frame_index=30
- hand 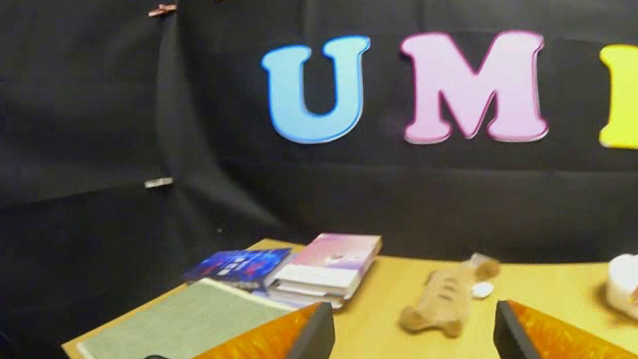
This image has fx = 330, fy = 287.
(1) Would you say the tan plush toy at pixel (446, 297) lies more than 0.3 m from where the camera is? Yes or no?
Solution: Yes
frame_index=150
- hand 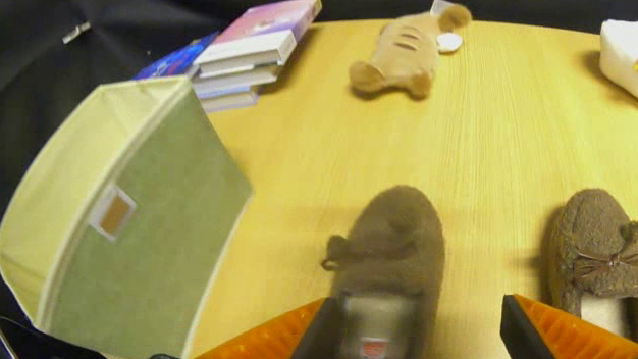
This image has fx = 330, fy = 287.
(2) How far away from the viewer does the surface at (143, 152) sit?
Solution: 0.241 m
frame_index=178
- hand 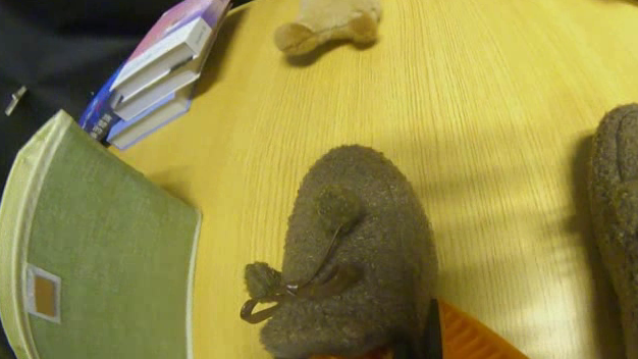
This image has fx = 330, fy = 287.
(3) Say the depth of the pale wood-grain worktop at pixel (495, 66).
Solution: 0.256 m
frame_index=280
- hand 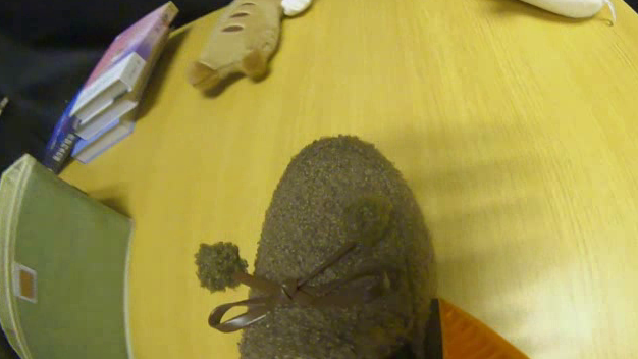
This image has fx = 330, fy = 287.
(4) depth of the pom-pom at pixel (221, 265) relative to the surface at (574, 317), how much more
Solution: 0.145 m
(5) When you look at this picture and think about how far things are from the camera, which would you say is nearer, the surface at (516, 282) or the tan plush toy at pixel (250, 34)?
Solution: The surface at (516, 282)
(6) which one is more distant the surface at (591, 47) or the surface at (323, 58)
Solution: The surface at (323, 58)
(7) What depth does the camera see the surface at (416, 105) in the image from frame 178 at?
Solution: 0.274 m
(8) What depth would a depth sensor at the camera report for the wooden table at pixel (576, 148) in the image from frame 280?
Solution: 0.207 m
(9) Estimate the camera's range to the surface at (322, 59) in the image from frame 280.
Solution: 0.379 m
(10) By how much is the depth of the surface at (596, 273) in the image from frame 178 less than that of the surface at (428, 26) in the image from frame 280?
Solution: 0.193 m
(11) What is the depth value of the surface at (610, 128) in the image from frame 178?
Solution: 0.134 m
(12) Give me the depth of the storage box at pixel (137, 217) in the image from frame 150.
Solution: 0.242 m
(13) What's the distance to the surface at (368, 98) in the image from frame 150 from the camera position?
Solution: 0.457 m
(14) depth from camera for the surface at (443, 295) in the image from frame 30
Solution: 0.525 m
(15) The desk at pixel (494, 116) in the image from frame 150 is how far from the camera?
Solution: 0.367 m
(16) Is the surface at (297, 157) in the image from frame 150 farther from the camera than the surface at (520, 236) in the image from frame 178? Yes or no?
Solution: Yes
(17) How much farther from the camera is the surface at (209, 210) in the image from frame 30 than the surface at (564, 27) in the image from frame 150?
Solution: 0.654 m
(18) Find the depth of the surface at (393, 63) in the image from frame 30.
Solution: 0.786 m
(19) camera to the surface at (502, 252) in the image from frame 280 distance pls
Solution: 0.205 m
